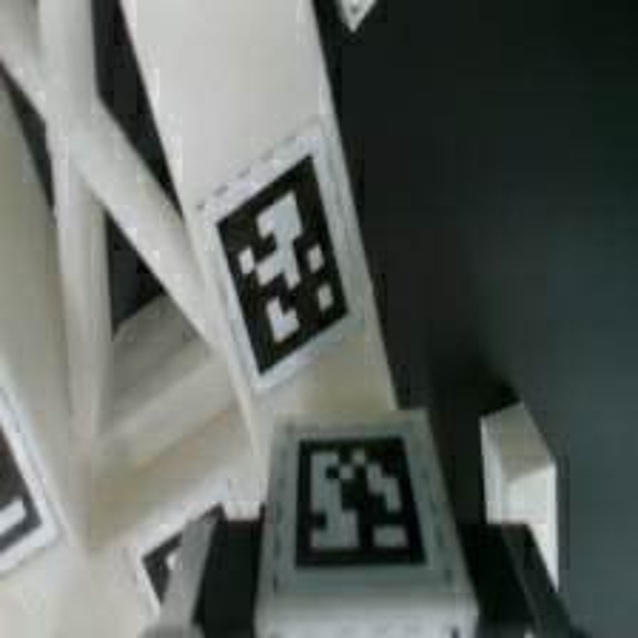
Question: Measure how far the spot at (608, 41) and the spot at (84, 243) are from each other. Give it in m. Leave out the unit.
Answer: 0.20

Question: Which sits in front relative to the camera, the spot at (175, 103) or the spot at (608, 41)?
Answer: spot at (175, 103)

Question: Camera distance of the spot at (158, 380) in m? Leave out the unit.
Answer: 0.11

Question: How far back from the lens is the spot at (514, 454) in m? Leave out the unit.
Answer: 0.20

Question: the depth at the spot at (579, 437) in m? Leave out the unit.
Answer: 0.23

